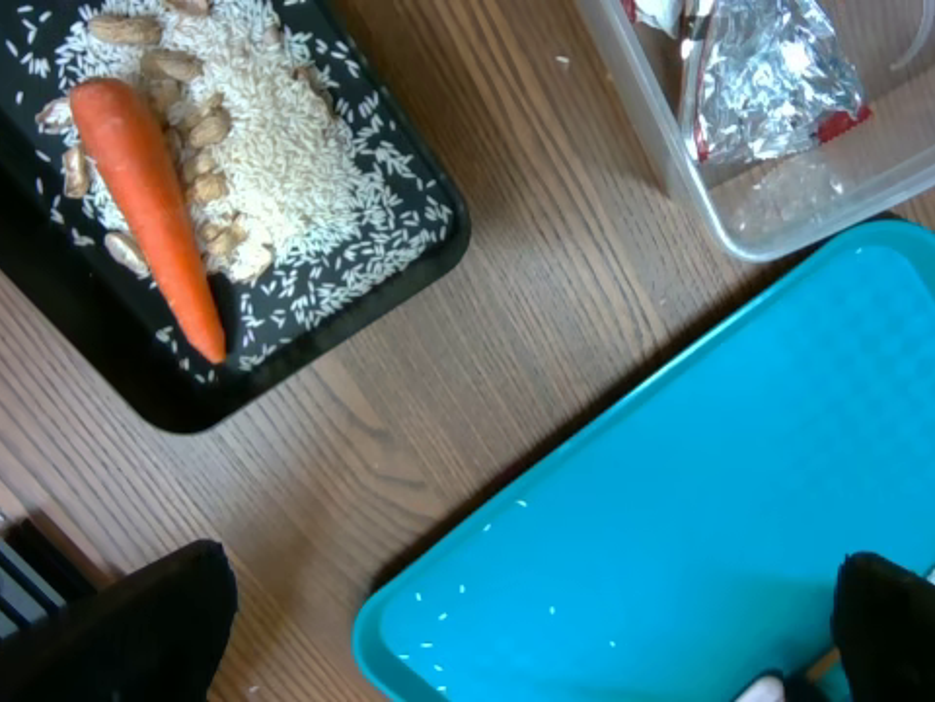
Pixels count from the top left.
To make the carrot near (119, 133)'s bounding box enclose the foil wrapper near (770, 86) as well, do you extend it on the left or right side? Answer: Right
If you subtract the horizontal image position of the foil wrapper near (770, 86) from that of the carrot near (119, 133), measured from the left edge, is the result positive? Answer: No
